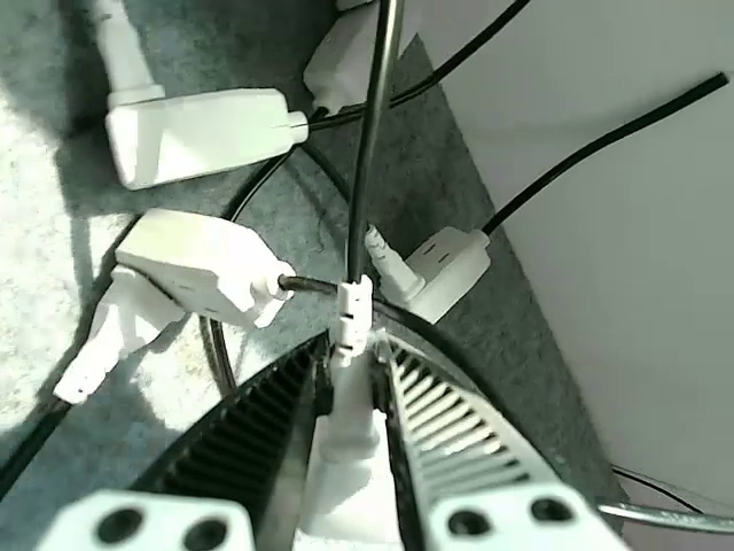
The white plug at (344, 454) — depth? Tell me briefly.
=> Looks like 11.7 cm.
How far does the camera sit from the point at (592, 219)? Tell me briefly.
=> Somewhere near 29.8 cm.
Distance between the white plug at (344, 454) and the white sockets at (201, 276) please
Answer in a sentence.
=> The distance is about 6.3 cm.
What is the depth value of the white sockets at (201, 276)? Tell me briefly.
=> Approximately 14.3 cm.
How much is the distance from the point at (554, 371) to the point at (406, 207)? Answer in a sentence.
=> That's roughly 24.1 cm.
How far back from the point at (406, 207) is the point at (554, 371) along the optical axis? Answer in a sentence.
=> It's 16.2 cm farther away.
